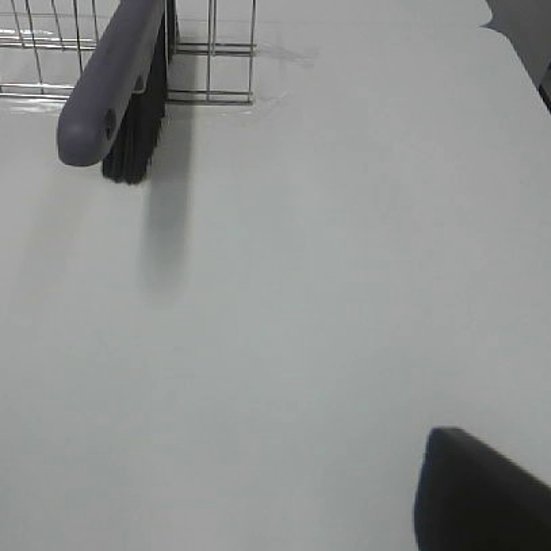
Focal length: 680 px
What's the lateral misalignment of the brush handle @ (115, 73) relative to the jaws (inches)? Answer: 1.6 inches left
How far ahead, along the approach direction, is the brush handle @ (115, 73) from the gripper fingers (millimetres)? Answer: roughly 316 millimetres
